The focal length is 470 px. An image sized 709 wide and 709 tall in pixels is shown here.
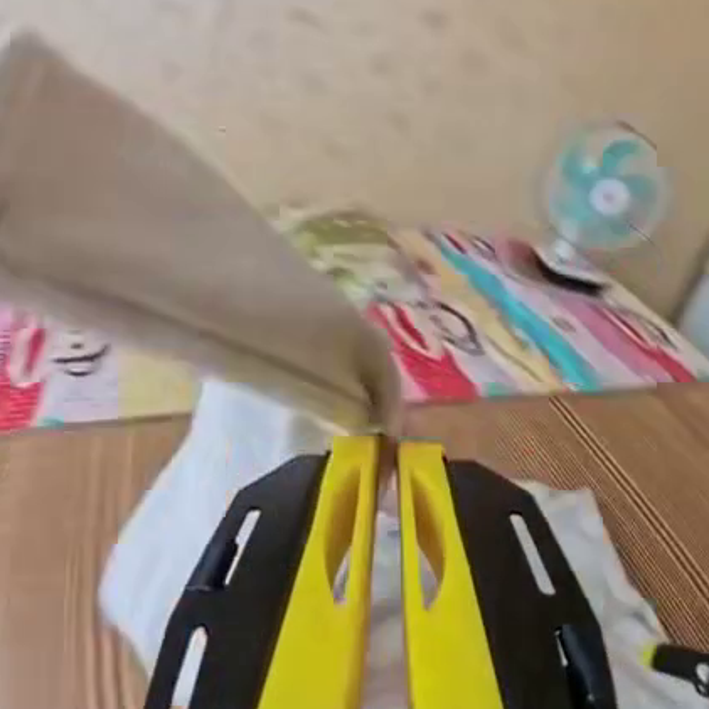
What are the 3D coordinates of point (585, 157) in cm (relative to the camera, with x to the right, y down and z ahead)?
(51.0, -47.2, 98.0)

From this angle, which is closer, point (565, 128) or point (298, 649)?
point (298, 649)

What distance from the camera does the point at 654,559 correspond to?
17.17 inches

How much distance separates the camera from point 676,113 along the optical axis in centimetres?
120.1

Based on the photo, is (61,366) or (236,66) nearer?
(61,366)

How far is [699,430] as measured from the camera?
2.227ft

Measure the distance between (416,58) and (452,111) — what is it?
0.523 feet

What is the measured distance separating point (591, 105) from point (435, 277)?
0.740m

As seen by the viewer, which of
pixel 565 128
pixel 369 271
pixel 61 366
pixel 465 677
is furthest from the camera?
pixel 565 128

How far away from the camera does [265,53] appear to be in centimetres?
90.4

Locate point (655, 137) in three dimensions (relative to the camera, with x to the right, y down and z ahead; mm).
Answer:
(903, -723, 1239)

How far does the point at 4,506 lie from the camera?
375 mm

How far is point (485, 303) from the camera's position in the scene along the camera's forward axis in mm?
921

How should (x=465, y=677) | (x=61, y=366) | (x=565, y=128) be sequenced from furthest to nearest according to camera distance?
(x=565, y=128) > (x=61, y=366) > (x=465, y=677)

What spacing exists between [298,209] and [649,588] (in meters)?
0.955

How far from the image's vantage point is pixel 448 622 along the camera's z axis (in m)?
0.069

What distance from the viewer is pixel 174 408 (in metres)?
0.528

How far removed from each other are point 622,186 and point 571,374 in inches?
21.50

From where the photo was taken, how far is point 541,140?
1.176 metres

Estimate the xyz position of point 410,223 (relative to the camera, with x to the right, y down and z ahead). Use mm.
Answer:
(139, -343, 1220)

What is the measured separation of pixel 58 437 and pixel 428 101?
1.026 metres

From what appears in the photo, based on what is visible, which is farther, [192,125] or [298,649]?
[192,125]

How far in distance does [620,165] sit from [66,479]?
1.181 m
